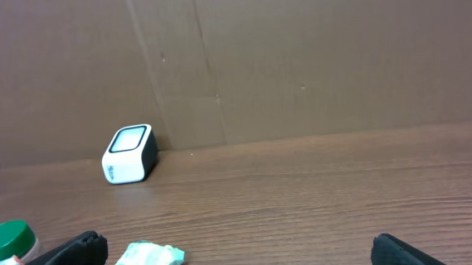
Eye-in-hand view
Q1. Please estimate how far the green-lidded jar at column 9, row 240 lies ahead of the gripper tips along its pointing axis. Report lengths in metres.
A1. The approach-axis offset between the TCP and the green-lidded jar at column 9, row 240 is 0.159 metres.

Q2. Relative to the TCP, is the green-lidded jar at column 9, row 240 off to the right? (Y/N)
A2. N

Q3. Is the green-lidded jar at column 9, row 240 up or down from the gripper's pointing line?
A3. For pointing at the green-lidded jar at column 9, row 240, the required vertical shift in gripper coordinates is down.

